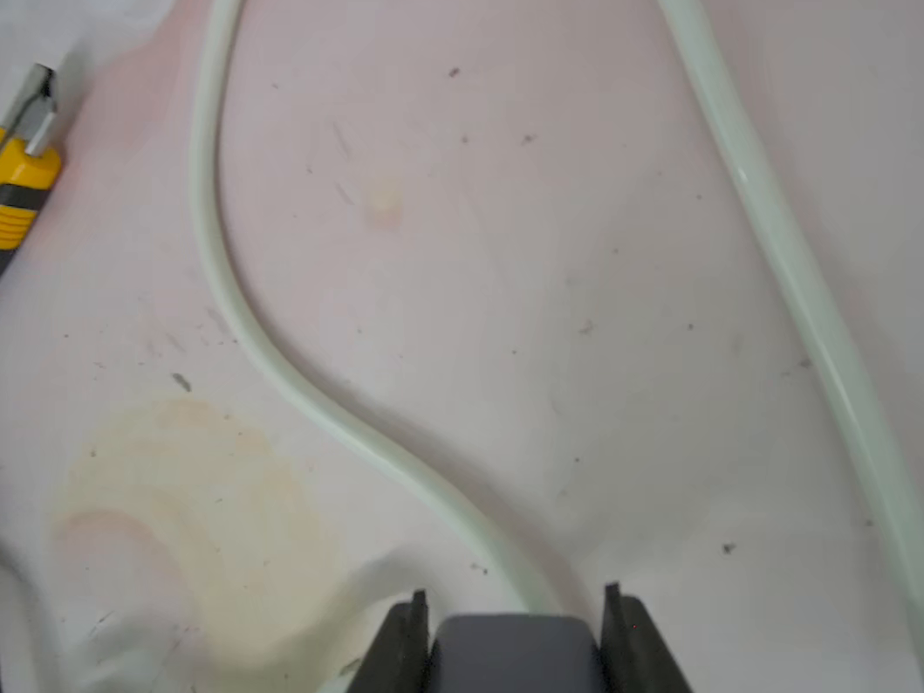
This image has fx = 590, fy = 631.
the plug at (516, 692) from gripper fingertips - 0.6 in.
